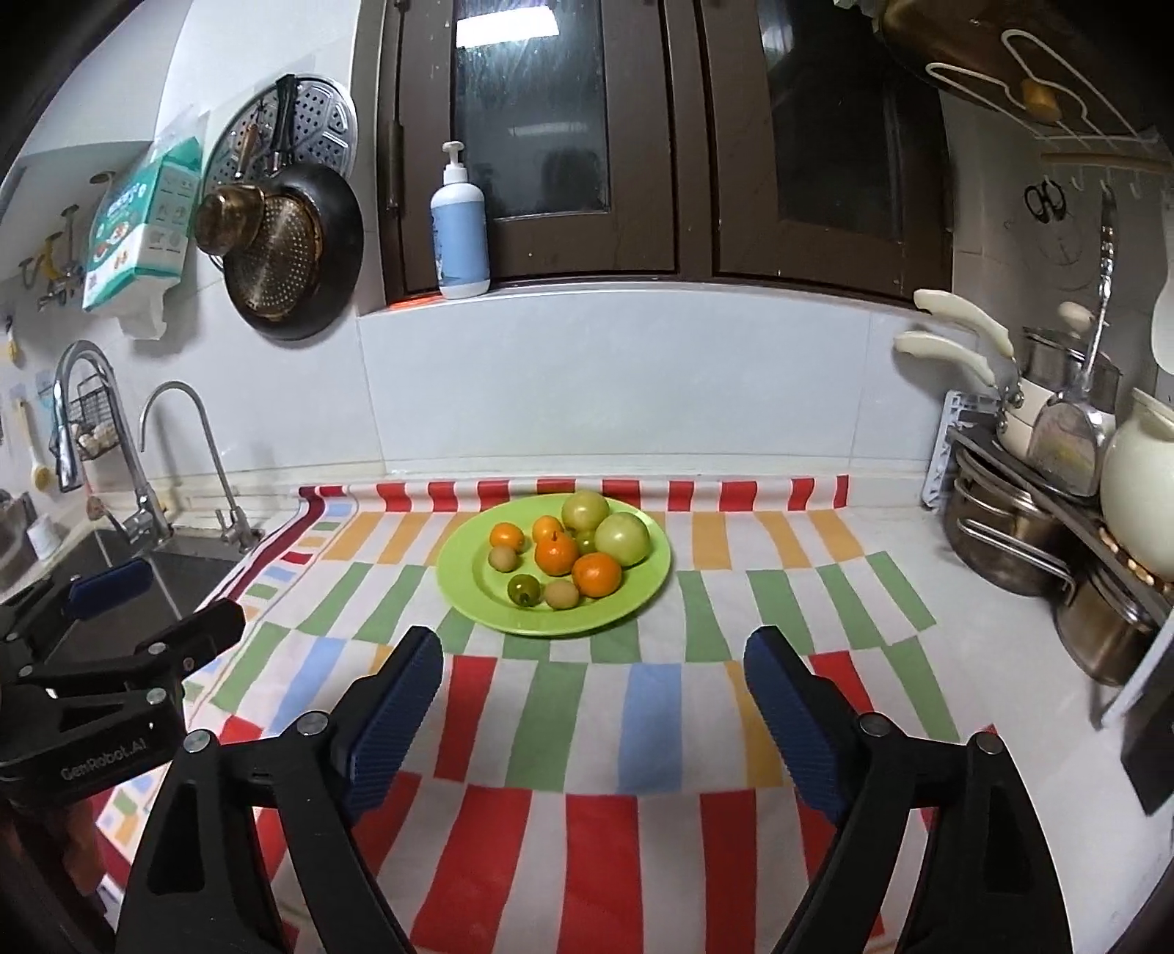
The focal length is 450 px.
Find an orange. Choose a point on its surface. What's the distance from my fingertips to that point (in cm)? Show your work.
Where the fingertips would meet: pixel (597, 628), depth ≈ 12.9 cm
Orange: pixel (596, 574), depth ≈ 36.6 cm
Forward = object depth - fingertip depth = 36.6 - 12.9 = 23.7 cm
Right of the fingertips ≈ 0.1 cm
Down from the fingertips ≈ 2.1 cm
Straight-line distance = √(forward² + right² + down²) = √(23.7² + 0.1² + 2.1²) = 23.8 cm
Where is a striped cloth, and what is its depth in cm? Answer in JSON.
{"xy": [601, 793], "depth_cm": 22.8}
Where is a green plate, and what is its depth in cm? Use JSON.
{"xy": [470, 584], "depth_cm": 38.9}
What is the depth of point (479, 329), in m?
0.448
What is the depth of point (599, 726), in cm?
27.3
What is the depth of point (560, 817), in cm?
21.4
